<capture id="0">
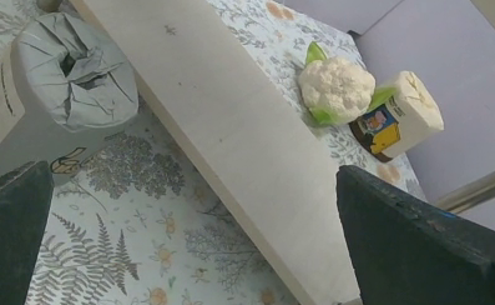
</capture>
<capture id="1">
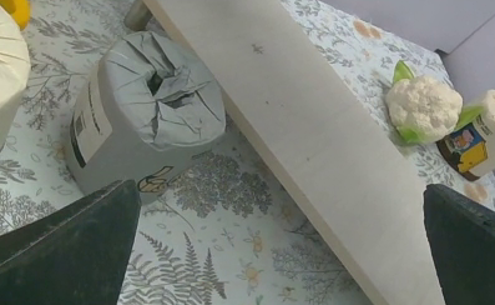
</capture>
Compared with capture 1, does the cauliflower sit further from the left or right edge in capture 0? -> Right.
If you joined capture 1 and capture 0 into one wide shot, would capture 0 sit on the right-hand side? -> Yes.
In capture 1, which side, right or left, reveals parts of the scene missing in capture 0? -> Left.
